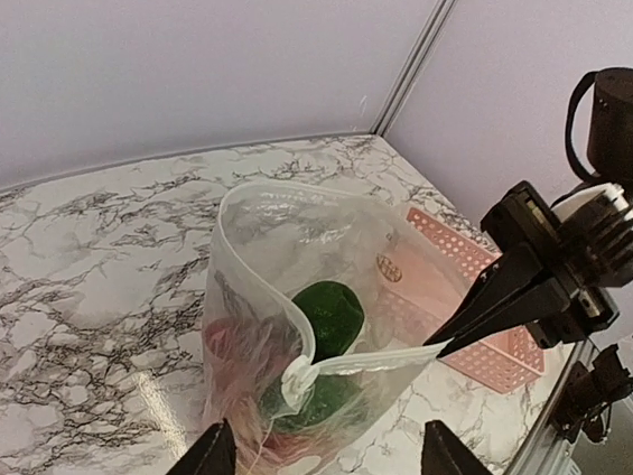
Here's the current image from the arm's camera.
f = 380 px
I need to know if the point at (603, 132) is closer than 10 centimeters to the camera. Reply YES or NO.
NO

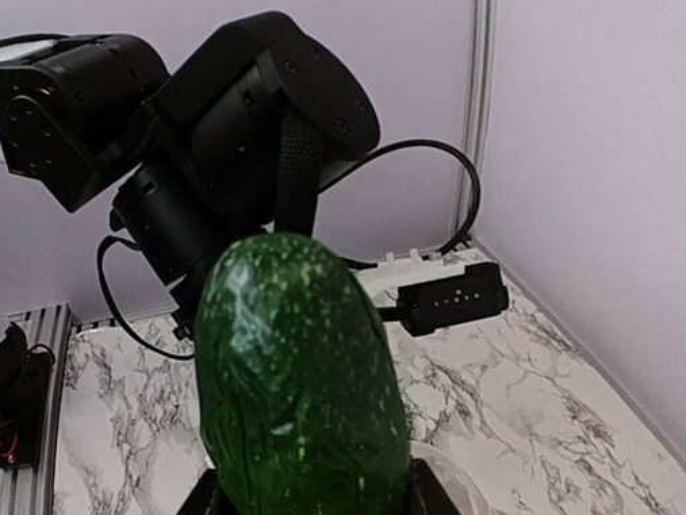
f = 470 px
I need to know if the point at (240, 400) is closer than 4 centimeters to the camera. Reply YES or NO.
NO

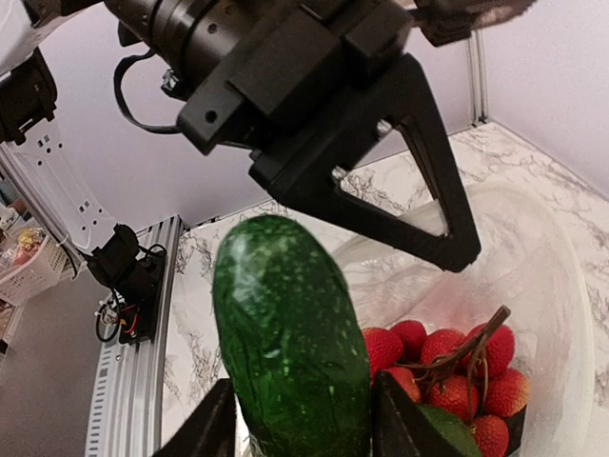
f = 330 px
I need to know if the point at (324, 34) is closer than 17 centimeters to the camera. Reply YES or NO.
YES

